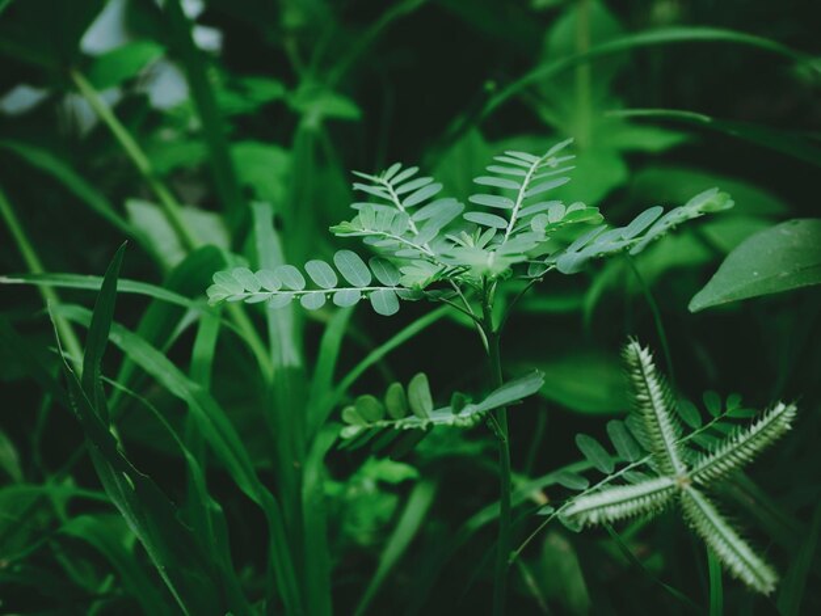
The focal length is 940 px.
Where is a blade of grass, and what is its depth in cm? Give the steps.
Location: (622, 47)
Endpoints: (451, 126), (808, 55)
Apparent size = √((808 - 451)² + (126 - 55)²) = 364 px
True size ≈ 10.1 cm
Distance = focal length × true size / apparent size = 940 × 10.1 / 364 = 26.1 cm
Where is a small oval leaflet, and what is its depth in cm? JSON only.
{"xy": [420, 396], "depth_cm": 15.7}
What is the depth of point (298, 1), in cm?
36.8
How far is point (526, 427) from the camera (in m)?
0.305
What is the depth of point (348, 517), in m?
0.246
